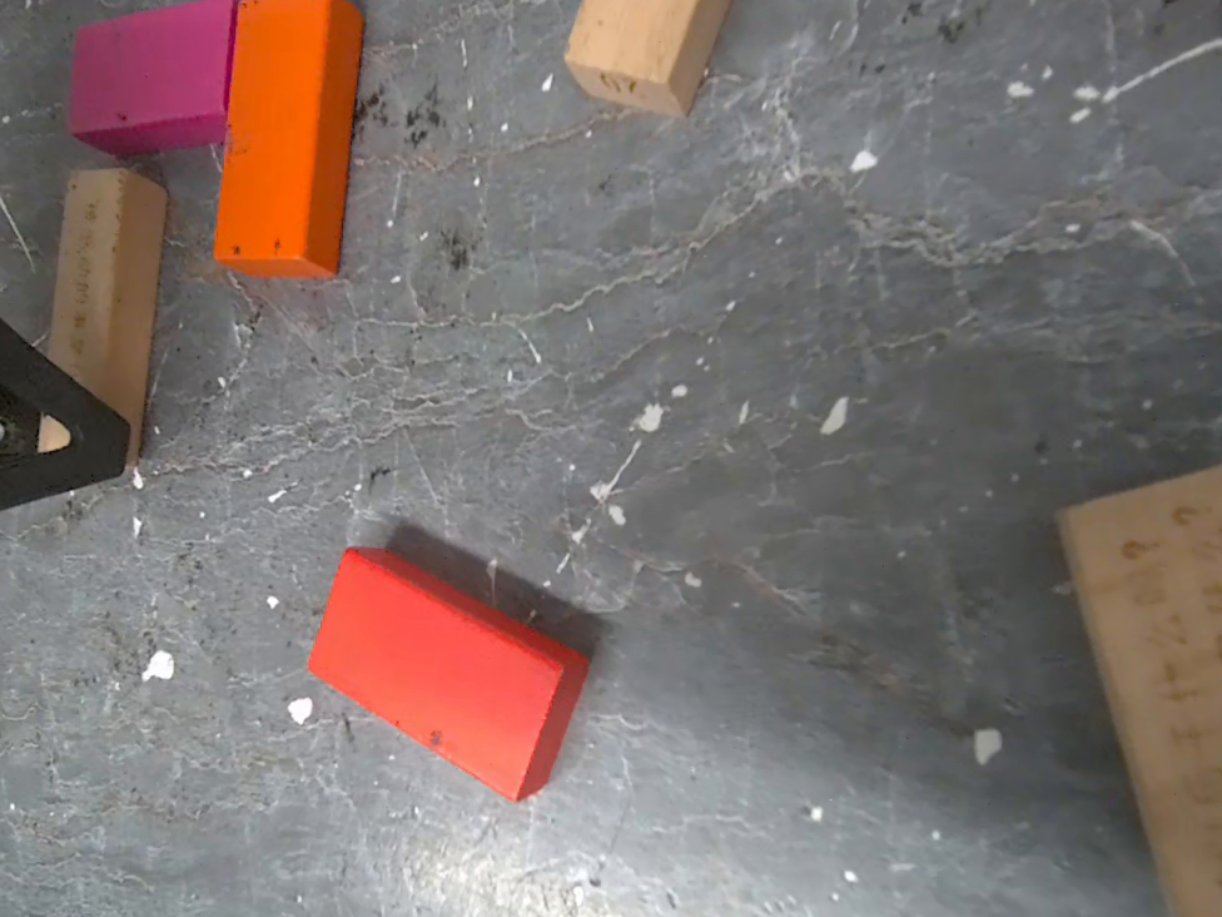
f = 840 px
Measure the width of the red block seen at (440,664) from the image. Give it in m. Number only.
0.032
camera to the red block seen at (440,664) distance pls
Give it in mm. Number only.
182
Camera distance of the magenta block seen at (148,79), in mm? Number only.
221
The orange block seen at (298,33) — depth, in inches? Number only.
7.9
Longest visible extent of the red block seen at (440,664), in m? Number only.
0.062
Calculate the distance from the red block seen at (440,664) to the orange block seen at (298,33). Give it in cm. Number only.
14.4
